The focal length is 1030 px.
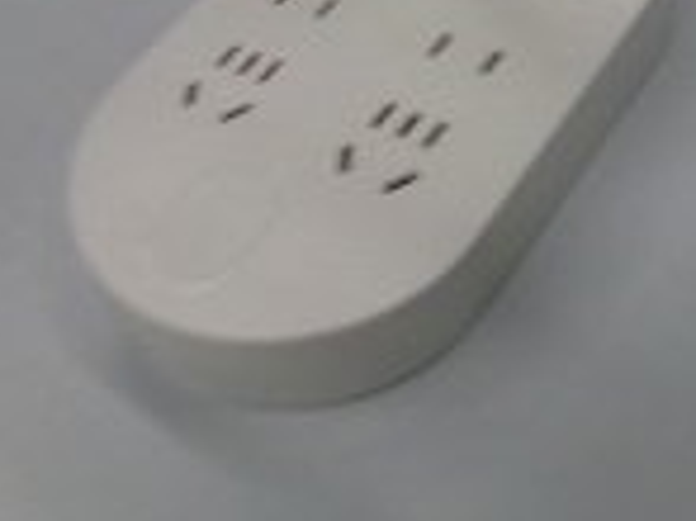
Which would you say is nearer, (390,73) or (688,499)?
(688,499)

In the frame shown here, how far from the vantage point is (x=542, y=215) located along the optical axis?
0.240 metres

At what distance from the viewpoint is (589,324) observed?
233mm

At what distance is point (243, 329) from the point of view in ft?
0.674

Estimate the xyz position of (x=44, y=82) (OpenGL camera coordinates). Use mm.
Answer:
(-91, 53, -297)

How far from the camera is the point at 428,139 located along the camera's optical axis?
0.749 ft

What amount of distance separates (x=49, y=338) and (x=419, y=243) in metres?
0.095

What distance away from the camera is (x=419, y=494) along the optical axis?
0.704ft

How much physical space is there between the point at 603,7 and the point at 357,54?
55 mm

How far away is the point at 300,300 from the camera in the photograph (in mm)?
208

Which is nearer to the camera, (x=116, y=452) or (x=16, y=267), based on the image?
(x=116, y=452)

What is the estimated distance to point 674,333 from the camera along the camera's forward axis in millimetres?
230

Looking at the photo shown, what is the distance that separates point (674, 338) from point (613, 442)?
27 millimetres

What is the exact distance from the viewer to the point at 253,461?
8.73 inches

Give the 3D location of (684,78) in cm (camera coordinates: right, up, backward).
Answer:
(7.9, 4.5, -26.8)

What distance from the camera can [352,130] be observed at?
0.759 ft

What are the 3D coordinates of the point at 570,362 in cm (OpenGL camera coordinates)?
(4.4, -2.1, -22.8)

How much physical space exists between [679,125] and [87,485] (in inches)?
6.31

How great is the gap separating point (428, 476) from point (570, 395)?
33mm

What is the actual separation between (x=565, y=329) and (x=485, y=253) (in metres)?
0.027
